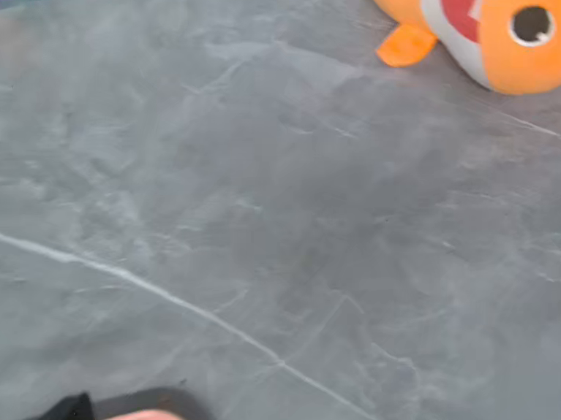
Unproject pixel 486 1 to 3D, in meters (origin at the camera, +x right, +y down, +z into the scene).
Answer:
(0.123, -0.116, 0.273)

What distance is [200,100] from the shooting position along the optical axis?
36.9cm

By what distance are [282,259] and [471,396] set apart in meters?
0.13

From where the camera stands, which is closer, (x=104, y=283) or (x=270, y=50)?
(x=104, y=283)

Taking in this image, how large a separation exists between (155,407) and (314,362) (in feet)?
0.30

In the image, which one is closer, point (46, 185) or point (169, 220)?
point (169, 220)

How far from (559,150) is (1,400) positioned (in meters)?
0.37

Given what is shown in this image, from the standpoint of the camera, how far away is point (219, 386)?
0.952 feet

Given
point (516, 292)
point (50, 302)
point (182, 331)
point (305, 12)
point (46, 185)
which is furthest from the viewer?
point (305, 12)

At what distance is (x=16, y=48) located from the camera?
0.42m

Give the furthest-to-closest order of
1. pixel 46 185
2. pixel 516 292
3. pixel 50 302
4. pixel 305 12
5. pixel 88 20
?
pixel 88 20 > pixel 305 12 > pixel 46 185 > pixel 50 302 > pixel 516 292

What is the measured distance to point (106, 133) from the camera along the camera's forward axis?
1.216 feet

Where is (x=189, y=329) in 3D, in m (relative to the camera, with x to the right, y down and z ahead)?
(-0.052, 0.063, 0.305)

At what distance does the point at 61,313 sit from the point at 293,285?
0.472 feet

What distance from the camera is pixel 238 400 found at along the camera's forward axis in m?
0.29

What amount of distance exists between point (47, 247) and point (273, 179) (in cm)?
15.4

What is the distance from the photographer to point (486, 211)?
0.987 feet

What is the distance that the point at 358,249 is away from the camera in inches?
12.03

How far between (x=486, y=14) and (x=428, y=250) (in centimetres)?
13.7

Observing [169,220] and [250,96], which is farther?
[250,96]

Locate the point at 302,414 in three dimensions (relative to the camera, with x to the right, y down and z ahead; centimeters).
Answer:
(1.3, 10.0, 27.7)

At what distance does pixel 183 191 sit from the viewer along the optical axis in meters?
0.34

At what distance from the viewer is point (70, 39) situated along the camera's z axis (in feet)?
1.36
